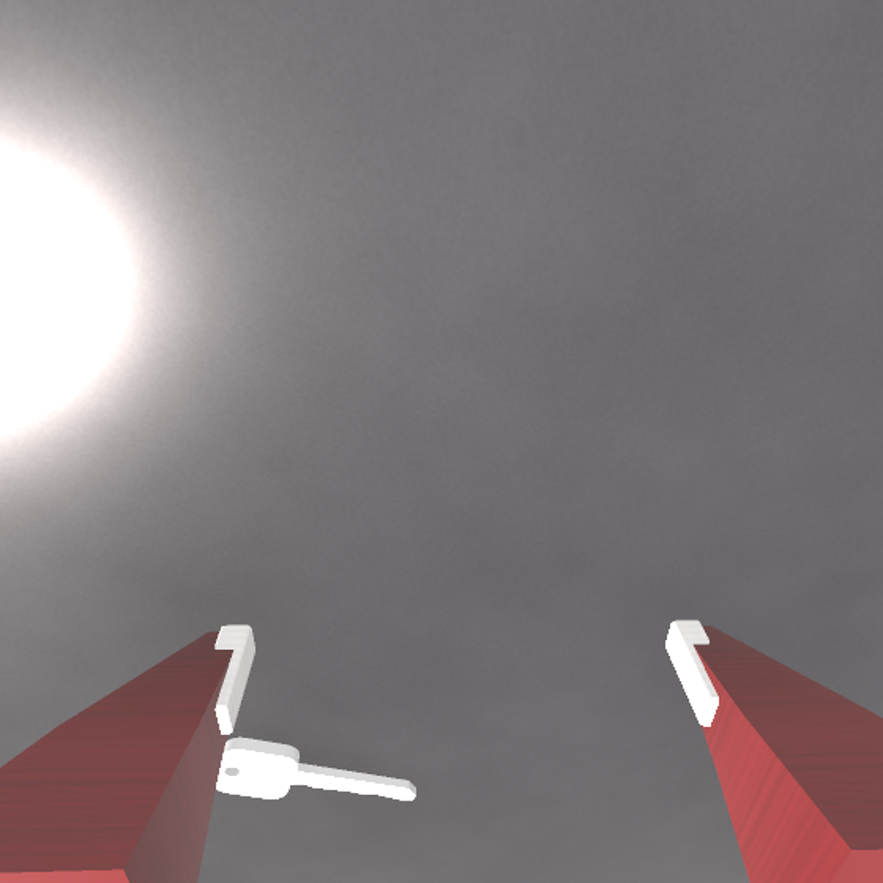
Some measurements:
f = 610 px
Operator: Does the direction the gripper faces take it within 4 centimeters of the spot at 779,593? Answer in JSON.
Robot: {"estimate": false}
Operator: In this camera frame, is the spot at 174,8 above or below where the gripper is pointing, i.e. should it move up or down? Answer in JSON.
Robot: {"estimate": "up"}
Operator: The spot at 686,283 — how far ahead of the fingertips along the approach axis (centimetres)? Answer in JSON.
Robot: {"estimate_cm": 0.9}
Operator: how far left or right do the fingers have to go to be in line with the key
Answer in centimetres. Answer in JSON. Count right as positive.
Robot: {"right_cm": -4.5}
Operator: What left-right and up-down translation of the end effector aligns it with the spot at 686,283, leaving depth alone (centimetres)? Answer in JSON. Count right and down as positive.
Robot: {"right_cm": 3.6, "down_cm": -7.1}
